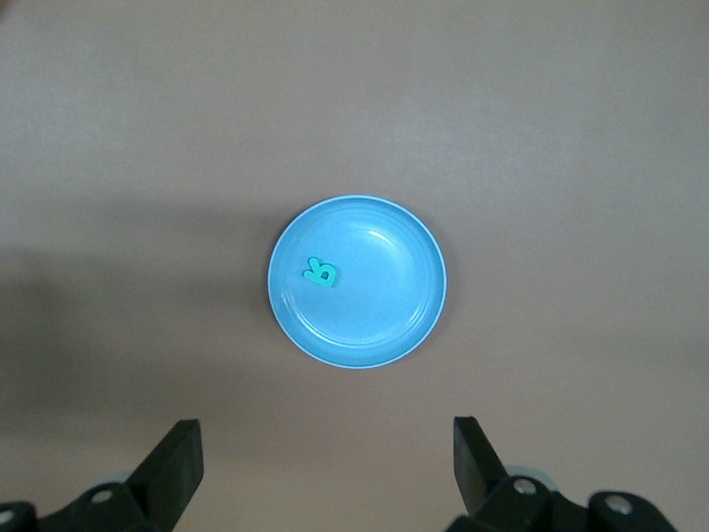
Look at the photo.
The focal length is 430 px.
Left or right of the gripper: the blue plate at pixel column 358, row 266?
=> right
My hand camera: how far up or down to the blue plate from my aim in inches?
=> up 0.9 inches
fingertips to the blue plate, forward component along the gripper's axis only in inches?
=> about 13.0 inches
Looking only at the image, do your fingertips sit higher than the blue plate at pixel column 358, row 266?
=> no
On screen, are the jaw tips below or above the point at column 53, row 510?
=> above
